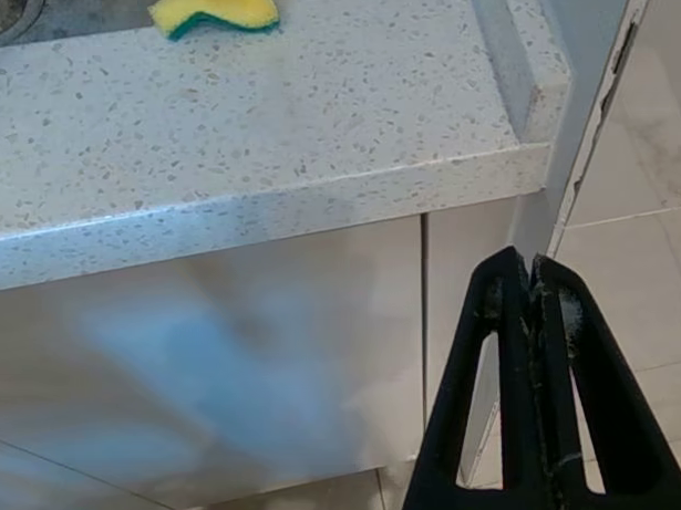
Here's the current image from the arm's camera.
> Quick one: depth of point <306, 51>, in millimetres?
330
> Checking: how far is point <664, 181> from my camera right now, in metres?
0.303
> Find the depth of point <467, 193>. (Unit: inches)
12.3
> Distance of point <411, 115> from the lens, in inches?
12.1
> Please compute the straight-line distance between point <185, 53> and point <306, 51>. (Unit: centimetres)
5.3
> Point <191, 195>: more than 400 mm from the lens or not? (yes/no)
no
